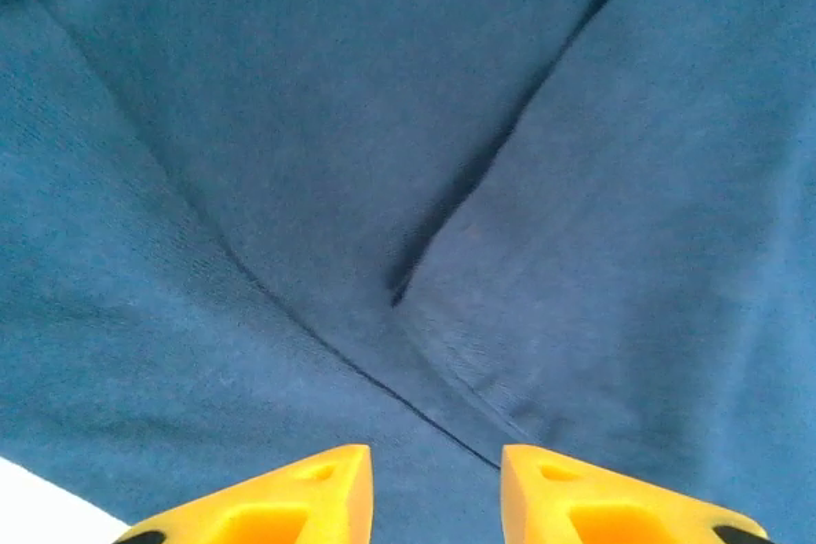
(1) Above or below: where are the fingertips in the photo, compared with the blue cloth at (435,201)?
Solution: Below.
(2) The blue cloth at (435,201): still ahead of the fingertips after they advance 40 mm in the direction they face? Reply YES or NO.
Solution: YES.
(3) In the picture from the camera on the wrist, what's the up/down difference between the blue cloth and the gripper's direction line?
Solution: 32 mm up.
